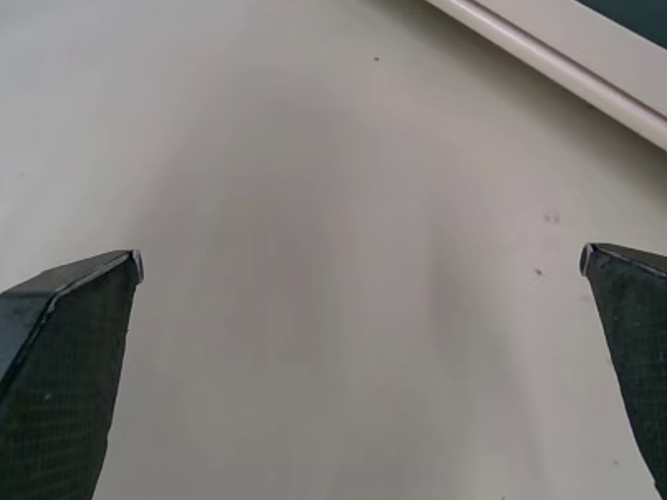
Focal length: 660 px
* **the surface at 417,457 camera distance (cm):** 14.9
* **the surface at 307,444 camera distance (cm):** 14.8
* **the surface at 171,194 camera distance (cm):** 20.5
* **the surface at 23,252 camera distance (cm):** 18.1
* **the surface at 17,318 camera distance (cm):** 7.1
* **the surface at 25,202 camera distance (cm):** 19.5
